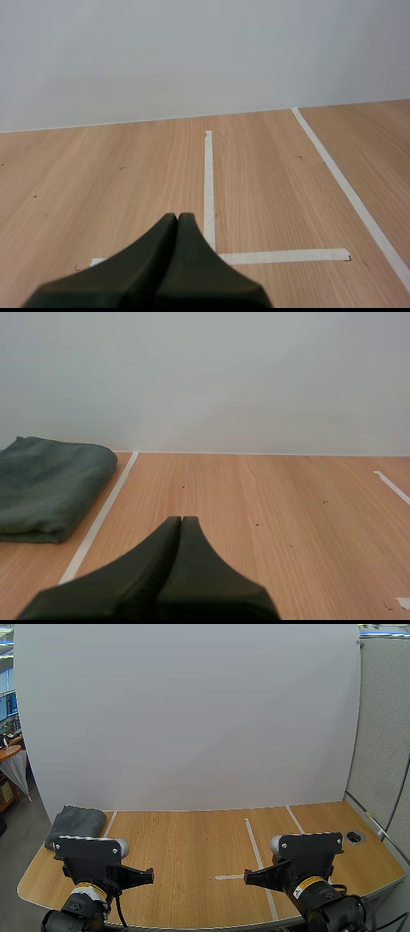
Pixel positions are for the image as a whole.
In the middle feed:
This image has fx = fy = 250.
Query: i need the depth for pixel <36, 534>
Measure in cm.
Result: About 28.9 centimetres.
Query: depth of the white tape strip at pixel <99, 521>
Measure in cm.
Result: About 32.4 centimetres.
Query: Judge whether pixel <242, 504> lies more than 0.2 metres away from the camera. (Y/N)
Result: Y.
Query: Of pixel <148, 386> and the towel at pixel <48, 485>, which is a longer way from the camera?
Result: Pixel <148, 386>.
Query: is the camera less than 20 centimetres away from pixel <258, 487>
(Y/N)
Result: N.
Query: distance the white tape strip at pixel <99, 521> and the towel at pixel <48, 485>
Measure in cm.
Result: About 9.3 centimetres.
